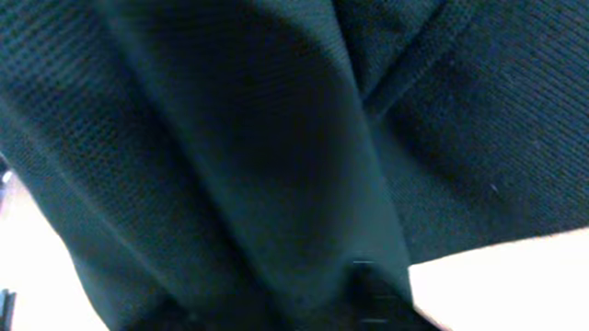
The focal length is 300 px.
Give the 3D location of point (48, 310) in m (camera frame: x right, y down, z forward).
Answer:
(-0.355, 0.213, 0.431)

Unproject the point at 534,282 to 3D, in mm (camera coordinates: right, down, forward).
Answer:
(287, 140, 350)

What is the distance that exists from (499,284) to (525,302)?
0.092ft

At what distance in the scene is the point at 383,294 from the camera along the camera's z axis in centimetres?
6.9

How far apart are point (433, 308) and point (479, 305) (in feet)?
0.171

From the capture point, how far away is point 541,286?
1.133 feet

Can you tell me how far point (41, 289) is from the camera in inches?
18.04

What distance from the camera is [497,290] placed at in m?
0.351

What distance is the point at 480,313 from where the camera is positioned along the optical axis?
33.8 cm

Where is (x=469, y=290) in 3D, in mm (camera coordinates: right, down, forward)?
(215, 151, 356)

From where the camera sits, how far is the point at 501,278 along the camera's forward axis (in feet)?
1.175

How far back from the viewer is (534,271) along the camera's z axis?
0.356 meters

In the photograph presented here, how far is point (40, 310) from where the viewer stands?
43.3 centimetres

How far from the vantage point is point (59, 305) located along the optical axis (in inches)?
17.05
